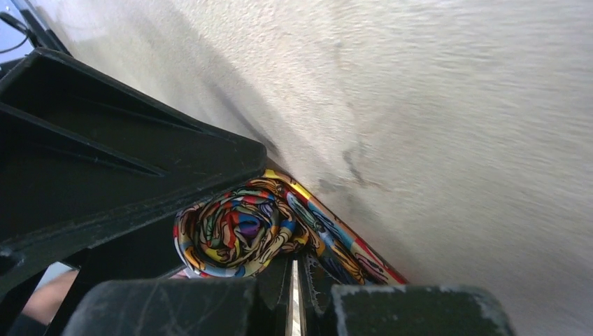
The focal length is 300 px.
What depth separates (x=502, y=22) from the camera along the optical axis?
0.047m

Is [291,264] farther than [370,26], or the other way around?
[291,264]

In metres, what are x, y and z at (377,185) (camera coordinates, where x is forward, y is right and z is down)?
(0.089, 0.022, 0.004)

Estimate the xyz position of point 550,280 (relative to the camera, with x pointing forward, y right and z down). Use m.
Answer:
(0.064, 0.053, 0.023)

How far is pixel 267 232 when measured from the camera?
0.125 meters

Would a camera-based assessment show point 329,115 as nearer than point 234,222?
Yes

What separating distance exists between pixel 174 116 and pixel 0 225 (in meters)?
0.057

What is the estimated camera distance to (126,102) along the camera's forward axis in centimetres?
10.5

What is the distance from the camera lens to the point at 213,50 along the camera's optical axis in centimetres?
11.7

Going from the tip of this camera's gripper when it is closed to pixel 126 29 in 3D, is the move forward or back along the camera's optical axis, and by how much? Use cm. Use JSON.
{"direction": "forward", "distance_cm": 3.4}

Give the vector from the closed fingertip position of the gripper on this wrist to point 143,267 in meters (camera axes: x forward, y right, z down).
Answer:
(0.007, -0.078, 0.013)

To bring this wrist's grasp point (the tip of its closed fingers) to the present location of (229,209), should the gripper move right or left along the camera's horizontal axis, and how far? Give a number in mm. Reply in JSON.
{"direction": "left", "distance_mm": 28}

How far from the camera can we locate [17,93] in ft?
0.295

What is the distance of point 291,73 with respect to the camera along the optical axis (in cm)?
9.0

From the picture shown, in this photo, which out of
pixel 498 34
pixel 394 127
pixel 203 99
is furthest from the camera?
pixel 203 99

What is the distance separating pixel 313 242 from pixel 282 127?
48 mm

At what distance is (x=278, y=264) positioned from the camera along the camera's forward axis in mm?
109

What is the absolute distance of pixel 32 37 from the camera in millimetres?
423

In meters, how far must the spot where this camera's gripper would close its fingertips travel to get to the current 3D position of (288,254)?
0.025

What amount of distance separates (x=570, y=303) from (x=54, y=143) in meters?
0.142

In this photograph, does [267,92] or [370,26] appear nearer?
[370,26]

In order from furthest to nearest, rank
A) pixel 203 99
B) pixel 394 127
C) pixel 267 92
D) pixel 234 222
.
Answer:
pixel 203 99, pixel 234 222, pixel 267 92, pixel 394 127

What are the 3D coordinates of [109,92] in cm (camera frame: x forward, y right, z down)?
(10.2, -6.5, -2.7)

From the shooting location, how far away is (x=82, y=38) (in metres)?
0.282

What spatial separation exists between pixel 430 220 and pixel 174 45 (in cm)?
13.3

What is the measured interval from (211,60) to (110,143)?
5.0 cm
